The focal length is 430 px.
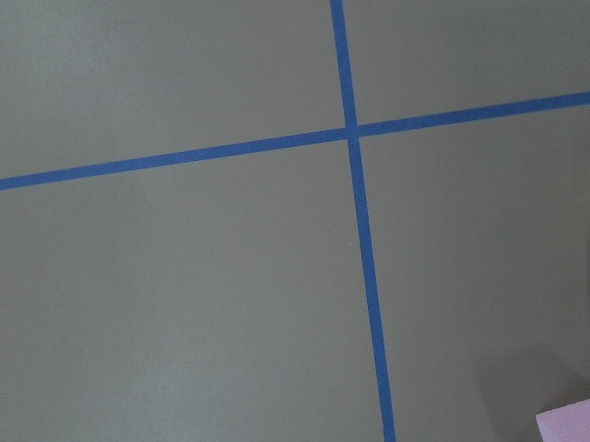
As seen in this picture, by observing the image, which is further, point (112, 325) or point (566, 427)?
point (112, 325)

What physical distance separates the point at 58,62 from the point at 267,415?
0.377 meters

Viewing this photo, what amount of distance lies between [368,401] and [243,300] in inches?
5.61

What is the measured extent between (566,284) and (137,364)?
38.5 cm

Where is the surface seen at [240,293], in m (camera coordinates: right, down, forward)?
(-0.050, 0.064, 0.386)

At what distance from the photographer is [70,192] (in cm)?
39.7

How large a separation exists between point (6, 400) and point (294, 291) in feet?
1.001

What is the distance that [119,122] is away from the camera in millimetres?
389

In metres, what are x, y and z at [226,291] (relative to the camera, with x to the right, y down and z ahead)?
(-0.062, 0.062, 0.388)

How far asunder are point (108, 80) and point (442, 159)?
0.305 metres

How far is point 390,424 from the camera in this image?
1.244 ft

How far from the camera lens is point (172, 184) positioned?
1.270 feet

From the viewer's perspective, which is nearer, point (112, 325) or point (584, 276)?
point (584, 276)

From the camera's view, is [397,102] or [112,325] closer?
[397,102]

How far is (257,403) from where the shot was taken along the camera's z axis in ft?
1.281

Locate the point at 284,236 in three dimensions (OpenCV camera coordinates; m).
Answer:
(-0.009, 0.012, 0.379)

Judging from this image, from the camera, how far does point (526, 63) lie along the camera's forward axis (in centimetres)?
35.1

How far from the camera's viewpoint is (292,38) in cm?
36.9

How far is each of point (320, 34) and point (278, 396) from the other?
0.322m

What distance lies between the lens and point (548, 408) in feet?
1.196

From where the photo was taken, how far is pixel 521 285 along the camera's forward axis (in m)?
0.361
